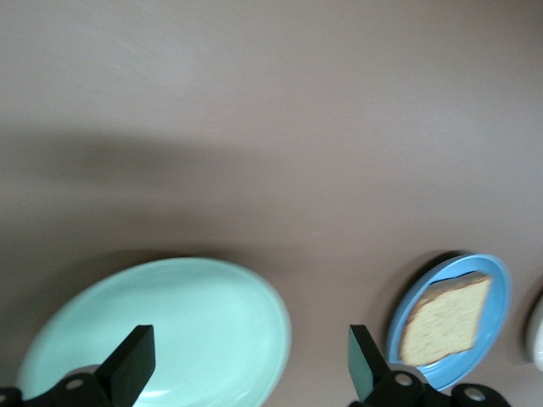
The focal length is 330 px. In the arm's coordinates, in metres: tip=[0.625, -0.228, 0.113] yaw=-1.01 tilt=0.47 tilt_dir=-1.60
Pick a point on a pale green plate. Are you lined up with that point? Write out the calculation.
Pale green plate: pixel (212, 321)
Going straight down, the gripper lands at: (203, 239)
Error right in the image ≈ -0.001 m
Error up in the image ≈ -0.076 m
Image right, in the arm's axes = (cos(yaw), sin(yaw)) = (cos(-1.01), sin(-1.01)) = (0.532, -0.847)
Image up, in the arm's axes = (-sin(yaw), cos(yaw)) = (0.847, 0.532)
Move = error right × image right + error up × image up = -0.001 × (0.532, -0.847) + (-0.076) × (0.847, 0.532) = (-0.065, -0.040) m
Target = tip + move = (0.625, -0.228) + (-0.065, -0.040) = (0.560, -0.268) m
Distance to move = √((-0.065)² + (-0.040)²) = 0.076 m
Lined up (within 0.02 m)? 0.076 ≥ 0.02, so no
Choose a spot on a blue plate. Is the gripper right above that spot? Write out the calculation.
Blue plate: pixel (497, 280)
Going straight down, the gripper lands at: (203, 239)
Error right in the image ≈ 0.364 m
Error up in the image ≈ -0.122 m
Image right, in the arm's axes = (cos(yaw), sin(yaw)) = (cos(-1.01), sin(-1.01)) = (0.532, -0.847)
Image up, in the arm's axes = (-sin(yaw), cos(yaw)) = (0.847, 0.532)
Move = error right × image right + error up × image up = 0.364 × (0.532, -0.847) + (-0.122) × (0.847, 0.532) = (0.090, -0.373) m
Target = tip + move = (0.625, -0.228) + (0.090, -0.373) = (0.715, -0.601) m
Distance to move = √(0.090² + (-0.373)²) = 0.384 m
Lined up (within 0.02 m)? 0.384 ≥ 0.02, so no
